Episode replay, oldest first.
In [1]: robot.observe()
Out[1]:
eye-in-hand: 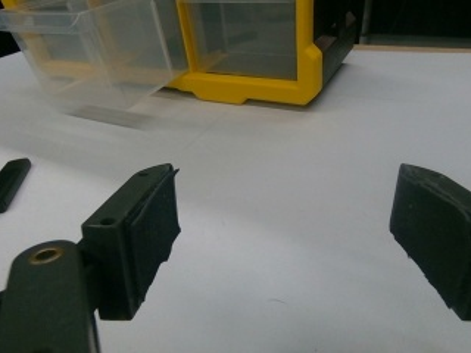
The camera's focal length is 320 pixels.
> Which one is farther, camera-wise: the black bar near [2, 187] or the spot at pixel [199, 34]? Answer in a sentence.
Of the black bar near [2, 187] and the spot at pixel [199, 34], the one sitting further away is the spot at pixel [199, 34].
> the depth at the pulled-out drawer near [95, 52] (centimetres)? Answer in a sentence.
The range from the camera to the pulled-out drawer near [95, 52] is 25.4 cm.
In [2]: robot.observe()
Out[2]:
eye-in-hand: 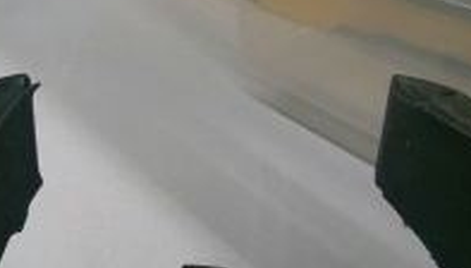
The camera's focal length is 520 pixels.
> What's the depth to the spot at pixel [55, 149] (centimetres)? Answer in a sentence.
From the viewpoint of this photo, the spot at pixel [55, 149] is 22.9 cm away.
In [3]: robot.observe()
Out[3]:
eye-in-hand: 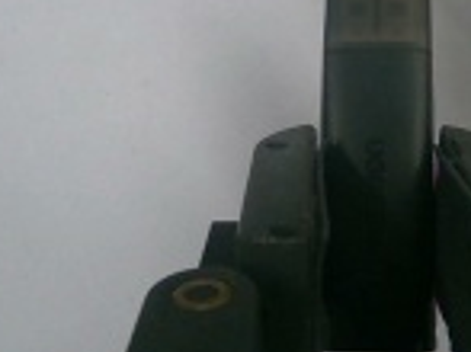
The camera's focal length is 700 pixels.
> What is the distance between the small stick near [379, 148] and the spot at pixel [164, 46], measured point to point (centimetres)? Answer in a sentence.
The segment joining the small stick near [379, 148] and the spot at pixel [164, 46] has a length of 8.0 cm.
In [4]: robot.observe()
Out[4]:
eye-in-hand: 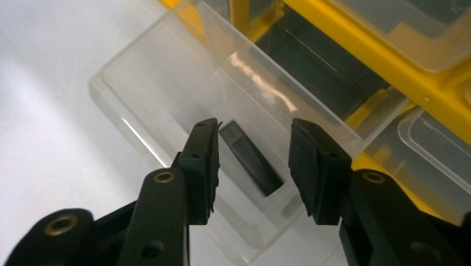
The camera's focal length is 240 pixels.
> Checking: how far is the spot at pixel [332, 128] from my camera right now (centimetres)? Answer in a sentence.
The spot at pixel [332, 128] appears at a camera distance of 12.2 cm.
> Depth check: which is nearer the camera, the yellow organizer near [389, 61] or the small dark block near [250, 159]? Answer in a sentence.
When the yellow organizer near [389, 61] and the small dark block near [250, 159] are compared by distance to the camera, the closer is the yellow organizer.
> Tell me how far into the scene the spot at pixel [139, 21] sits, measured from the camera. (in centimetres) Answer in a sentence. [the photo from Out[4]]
From where the picture was taken, the spot at pixel [139, 21] is about 25.2 cm away.
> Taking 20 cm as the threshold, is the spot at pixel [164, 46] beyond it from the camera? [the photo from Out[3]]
No.
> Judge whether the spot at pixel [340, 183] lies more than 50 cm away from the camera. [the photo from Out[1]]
No.
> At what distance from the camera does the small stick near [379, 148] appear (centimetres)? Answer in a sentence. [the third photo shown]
Relative to the camera, the small stick near [379, 148] sits at a depth of 8.7 cm.
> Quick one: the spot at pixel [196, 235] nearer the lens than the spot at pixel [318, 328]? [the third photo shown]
No.
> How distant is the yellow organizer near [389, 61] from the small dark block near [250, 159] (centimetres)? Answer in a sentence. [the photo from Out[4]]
Between the small dark block near [250, 159] and the yellow organizer near [389, 61], the distance is 10.8 cm.
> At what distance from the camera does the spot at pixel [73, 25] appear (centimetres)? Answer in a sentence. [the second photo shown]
Measured from the camera, the spot at pixel [73, 25] is 31.7 cm away.
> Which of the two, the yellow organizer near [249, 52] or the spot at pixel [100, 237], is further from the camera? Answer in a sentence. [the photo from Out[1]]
From the camera's viewpoint, the farther of the yellow organizer near [249, 52] and the spot at pixel [100, 237] is the yellow organizer near [249, 52].
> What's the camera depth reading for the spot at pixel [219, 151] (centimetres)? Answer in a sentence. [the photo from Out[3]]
The spot at pixel [219, 151] lies at roughly 14.9 cm from the camera.
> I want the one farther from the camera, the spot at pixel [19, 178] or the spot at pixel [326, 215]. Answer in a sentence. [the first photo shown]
Of the spot at pixel [19, 178] and the spot at pixel [326, 215], the more distant from the viewpoint is the spot at pixel [19, 178].
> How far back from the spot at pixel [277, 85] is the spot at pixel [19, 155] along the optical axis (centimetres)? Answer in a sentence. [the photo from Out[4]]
Behind the spot at pixel [277, 85], at a greater camera distance, sits the spot at pixel [19, 155], by 7.7 cm.
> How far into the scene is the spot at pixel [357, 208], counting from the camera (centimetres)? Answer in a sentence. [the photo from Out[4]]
The spot at pixel [357, 208] has a depth from the camera of 6.5 cm.
